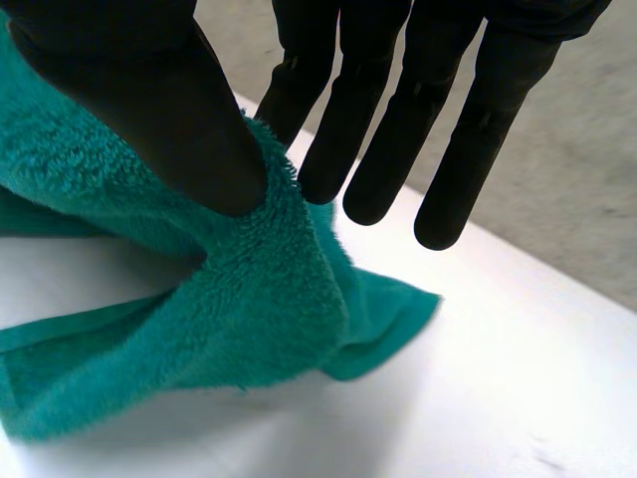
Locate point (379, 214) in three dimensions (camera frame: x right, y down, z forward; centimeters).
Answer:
(2.3, -0.7, 13.9)

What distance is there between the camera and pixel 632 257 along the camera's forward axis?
1.759 ft

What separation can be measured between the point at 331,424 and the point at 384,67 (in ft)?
0.663

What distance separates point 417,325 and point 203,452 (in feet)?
0.675

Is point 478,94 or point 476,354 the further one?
point 476,354

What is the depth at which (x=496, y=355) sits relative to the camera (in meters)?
0.352

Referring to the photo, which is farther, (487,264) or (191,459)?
(487,264)

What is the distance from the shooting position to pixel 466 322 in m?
0.382

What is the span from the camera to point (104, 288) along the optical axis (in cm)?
27.2

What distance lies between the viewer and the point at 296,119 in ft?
0.462

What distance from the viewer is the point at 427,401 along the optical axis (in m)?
0.277

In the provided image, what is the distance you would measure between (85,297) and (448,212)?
0.801 ft

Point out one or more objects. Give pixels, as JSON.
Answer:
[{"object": "towel", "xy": [220, 319]}]

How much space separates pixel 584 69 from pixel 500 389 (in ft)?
1.433

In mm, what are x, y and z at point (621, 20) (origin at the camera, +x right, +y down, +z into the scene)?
(371, -261, 472)

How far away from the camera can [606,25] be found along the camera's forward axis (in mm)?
480

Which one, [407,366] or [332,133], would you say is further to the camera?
[407,366]

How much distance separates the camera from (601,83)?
1.632 ft
